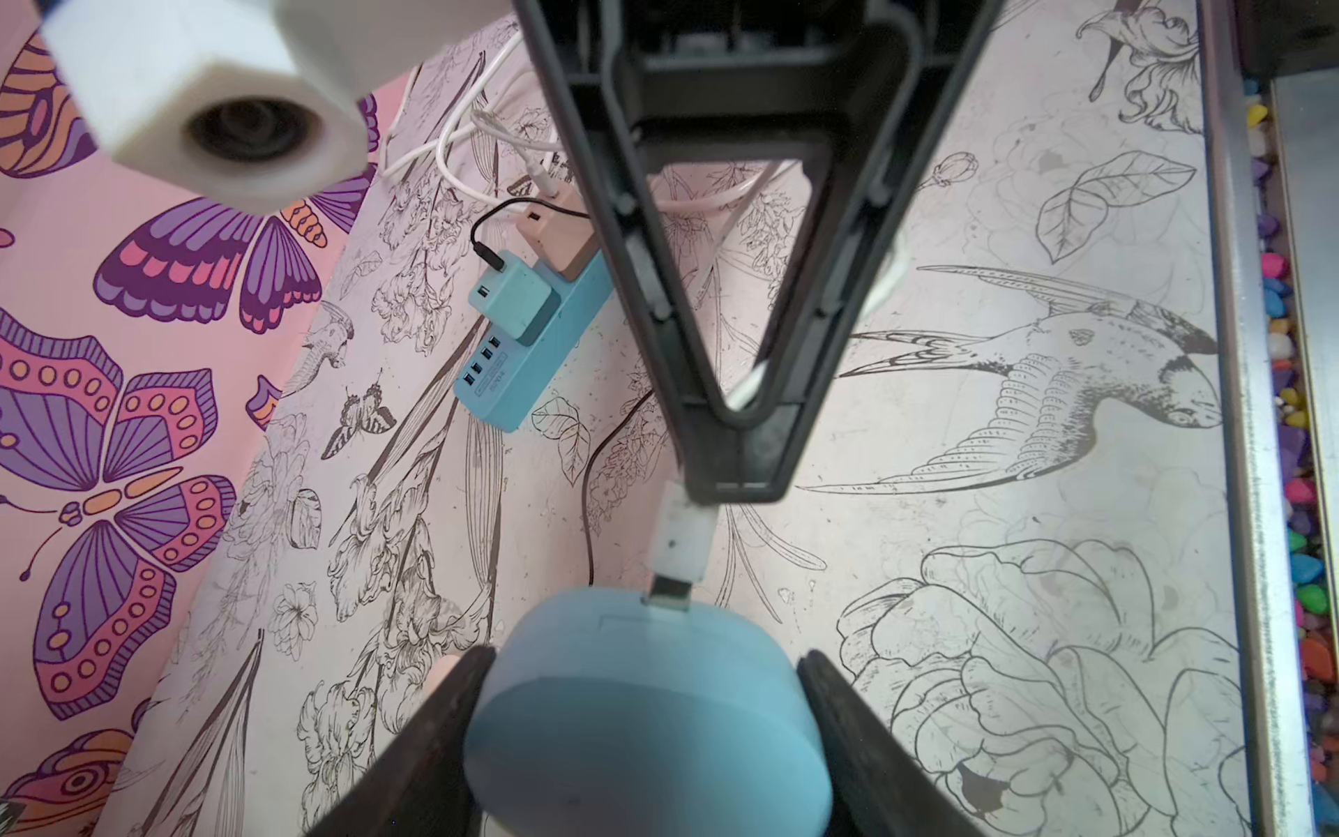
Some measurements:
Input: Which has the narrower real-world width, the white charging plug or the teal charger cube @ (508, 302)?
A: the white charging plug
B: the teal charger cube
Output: A
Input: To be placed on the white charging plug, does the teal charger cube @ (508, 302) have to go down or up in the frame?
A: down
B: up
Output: A
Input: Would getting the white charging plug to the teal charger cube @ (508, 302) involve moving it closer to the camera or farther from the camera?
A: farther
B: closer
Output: A
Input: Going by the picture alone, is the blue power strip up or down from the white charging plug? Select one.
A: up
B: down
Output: A
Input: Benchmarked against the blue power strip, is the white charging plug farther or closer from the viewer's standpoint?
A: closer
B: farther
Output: A
